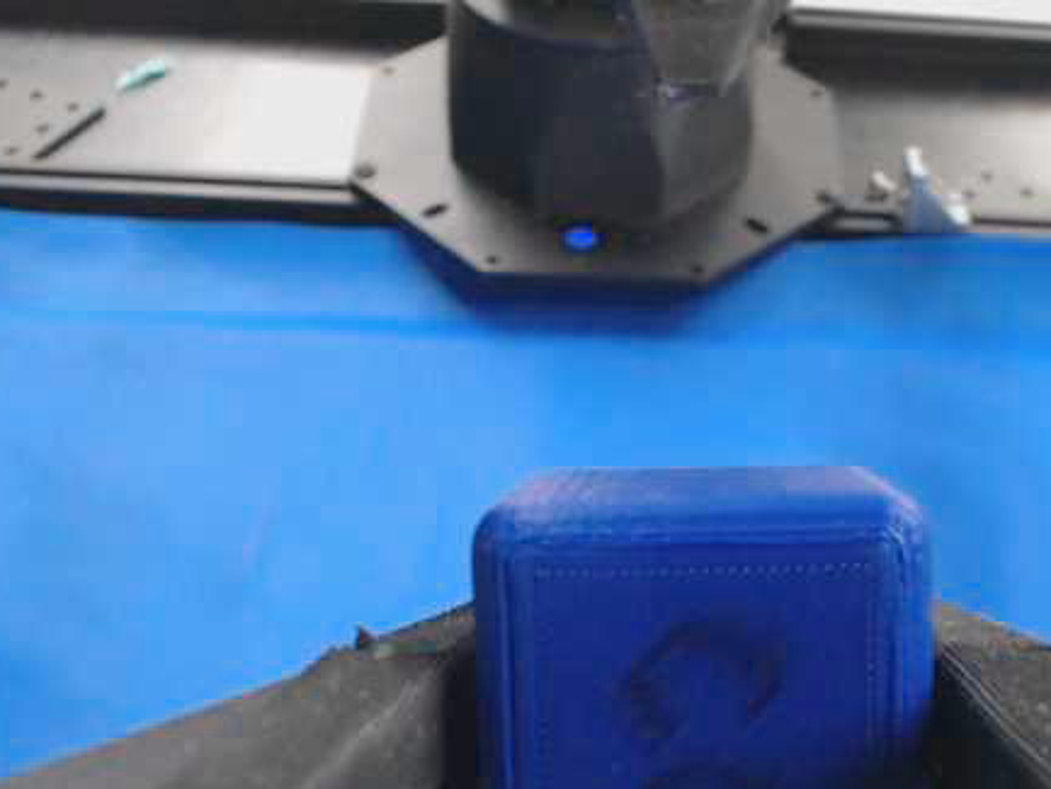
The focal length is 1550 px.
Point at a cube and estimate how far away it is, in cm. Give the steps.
Location: (705, 710)
Edge pixels: (479, 718), (928, 708)
Size in the image = √((928 - 479)² + (718 - 708)²) = 449 px
True size ≈ 3.7 cm
Distance = focal length · true size / size in the image = 1550 · 3.7 / 449 = 12.8 cm
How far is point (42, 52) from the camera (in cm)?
70.1
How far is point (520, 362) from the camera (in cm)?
58.4
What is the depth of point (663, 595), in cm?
11.7
